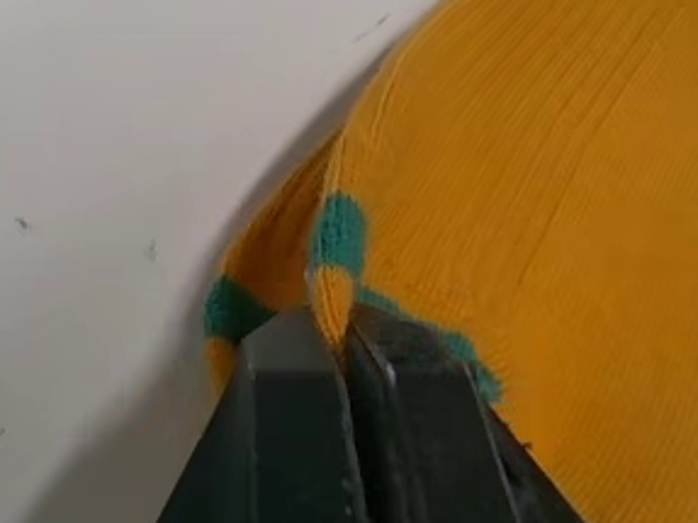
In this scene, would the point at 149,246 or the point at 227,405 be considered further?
the point at 149,246

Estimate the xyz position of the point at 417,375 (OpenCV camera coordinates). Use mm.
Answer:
(5, 9, 76)

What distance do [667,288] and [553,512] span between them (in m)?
0.085

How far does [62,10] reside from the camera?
0.149 metres

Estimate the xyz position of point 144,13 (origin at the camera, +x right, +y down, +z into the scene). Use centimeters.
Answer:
(-3.4, -4.1, 15.5)

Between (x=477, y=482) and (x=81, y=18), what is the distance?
0.363 ft

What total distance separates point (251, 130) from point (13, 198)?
39 millimetres

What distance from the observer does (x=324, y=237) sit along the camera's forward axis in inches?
4.40

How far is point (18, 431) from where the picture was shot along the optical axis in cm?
11.5

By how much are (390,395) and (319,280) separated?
0.104 feet

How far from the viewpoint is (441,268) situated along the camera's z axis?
0.132 meters

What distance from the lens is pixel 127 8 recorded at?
0.506ft

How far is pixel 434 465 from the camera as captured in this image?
2.70 inches

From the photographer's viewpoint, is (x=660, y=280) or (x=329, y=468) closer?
(x=329, y=468)

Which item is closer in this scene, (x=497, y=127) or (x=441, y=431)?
(x=441, y=431)

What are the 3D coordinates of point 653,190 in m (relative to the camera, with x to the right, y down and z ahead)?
(0.048, -0.011, 0.158)

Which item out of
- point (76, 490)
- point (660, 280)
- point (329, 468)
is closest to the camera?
point (329, 468)

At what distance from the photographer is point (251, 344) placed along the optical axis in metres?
0.084

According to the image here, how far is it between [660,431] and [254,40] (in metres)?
0.087

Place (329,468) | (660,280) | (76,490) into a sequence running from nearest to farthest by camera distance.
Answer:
(329,468)
(76,490)
(660,280)

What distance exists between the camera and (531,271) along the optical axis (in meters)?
0.138

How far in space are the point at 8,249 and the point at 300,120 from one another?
51 mm

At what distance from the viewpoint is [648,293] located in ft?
0.474
